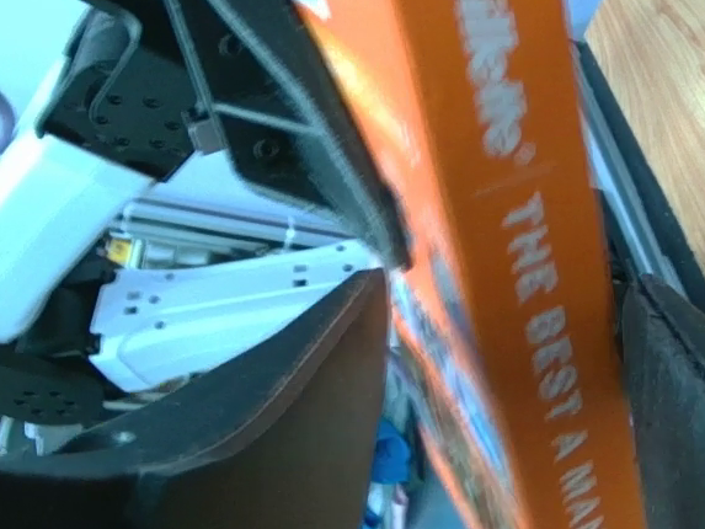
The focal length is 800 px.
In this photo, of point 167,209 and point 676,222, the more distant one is point 167,209.
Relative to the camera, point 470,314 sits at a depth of 13.2cm.
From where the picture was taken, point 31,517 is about 5.1cm away.
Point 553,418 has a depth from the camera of 14.2cm.
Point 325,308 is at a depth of 12.6cm.
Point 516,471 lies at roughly 14.5cm from the camera.
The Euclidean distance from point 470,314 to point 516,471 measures 3.4cm.
